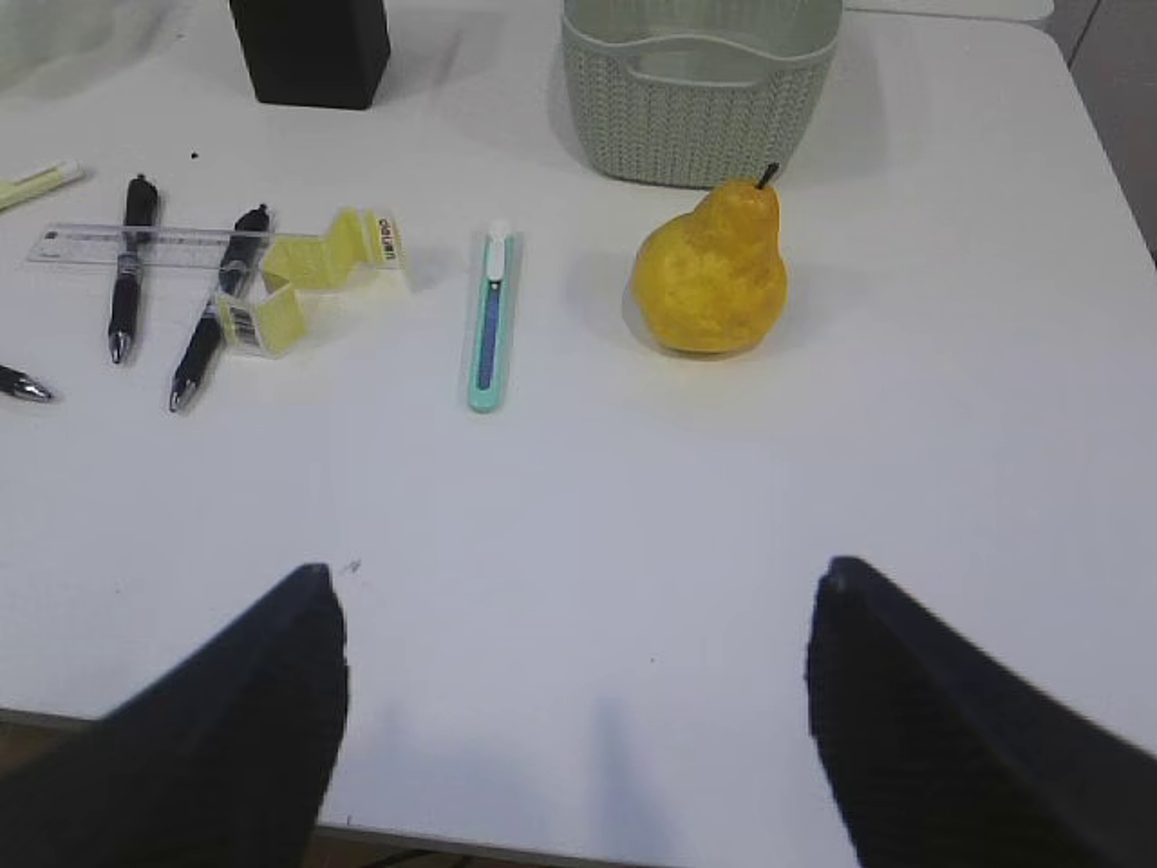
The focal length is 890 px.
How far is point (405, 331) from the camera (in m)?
0.45
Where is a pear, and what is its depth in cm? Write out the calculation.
Position in the image: (709, 275)
Edge pixels: (701, 203), (717, 356)
Size in the image = sqrt((717 - 701)^2 + (356 - 203)^2) = 154 px
Actual size ≈ 7.3 cm
Distance = focal length * actual size / size in the image = 890 * 7.3 / 154 = 42.2 cm
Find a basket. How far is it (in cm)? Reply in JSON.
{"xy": [696, 93], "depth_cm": 46.4}
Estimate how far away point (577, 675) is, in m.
0.34
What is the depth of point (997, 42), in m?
0.63
